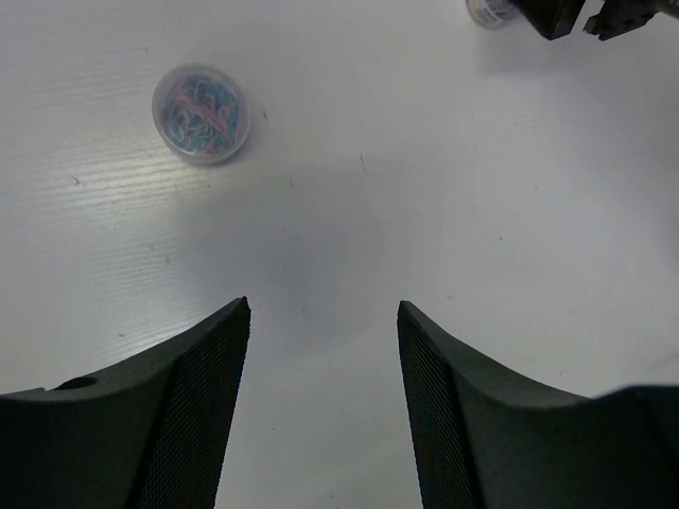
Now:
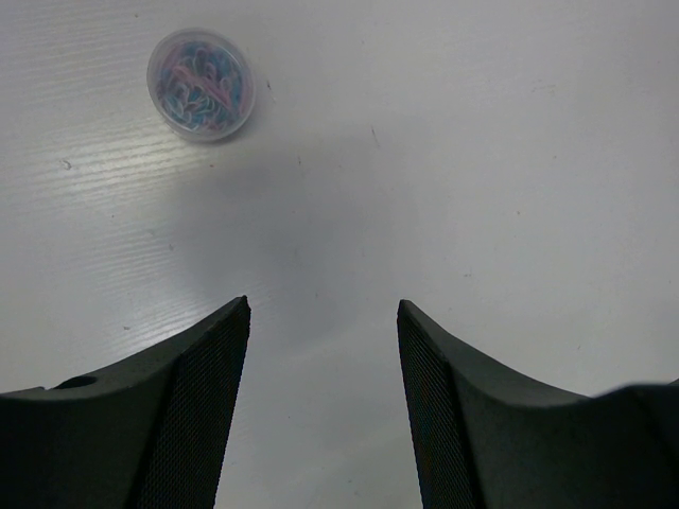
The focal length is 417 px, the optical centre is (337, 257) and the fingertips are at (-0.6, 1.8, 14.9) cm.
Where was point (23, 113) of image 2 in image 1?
[39, 134]
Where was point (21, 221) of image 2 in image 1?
[28, 231]
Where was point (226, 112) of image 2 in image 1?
[223, 138]
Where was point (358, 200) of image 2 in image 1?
[347, 223]
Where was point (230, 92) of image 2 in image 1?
[227, 120]
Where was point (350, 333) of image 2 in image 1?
[341, 348]
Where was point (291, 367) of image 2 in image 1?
[283, 380]
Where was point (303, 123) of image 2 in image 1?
[296, 150]
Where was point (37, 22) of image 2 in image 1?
[57, 53]
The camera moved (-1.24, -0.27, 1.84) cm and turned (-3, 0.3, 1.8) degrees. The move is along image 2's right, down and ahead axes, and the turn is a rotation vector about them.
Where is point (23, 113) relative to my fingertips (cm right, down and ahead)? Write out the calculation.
Match in image 1: (39, 134)
Lens distortion: small
Corrected for the turn = (39, 134) rotated by (3, -0.3, -1.8) degrees = (27, 119)
Shift in y = 119 - 113 = 6 px, too small to triangulate
Depth by eye ~ 24.9 cm
Right of the camera ~ -19.0 cm
Down from the camera ~ -8.7 cm
Offset = (right, down, depth) - fingertips = (-19.0, -8.7, 24.9) - (-0.6, 1.8, 14.9) = (-18.4, -10.5, 10.0) cm
Is that point where the fingertips would close? no
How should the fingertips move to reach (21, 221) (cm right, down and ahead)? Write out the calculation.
Match in image 1: (28, 231)
Lens distortion: small
Corrected for the turn = (28, 231) rotated by (3, -0.3, -1.8) degrees = (22, 219)
Shift in y = 219 - 221 = -2 px, too small to triangulate
Depth by eye ~ 25.9 cm
Right of the camera ~ -19.9 cm
Down from the camera ~ -2.3 cm
Offset = (right, down, depth) - fingertips = (-19.9, -2.3, 25.9) - (-0.6, 1.8, 14.9) = (-19.3, -4.1, 11.0) cm
Is that point where the fingertips would close? no
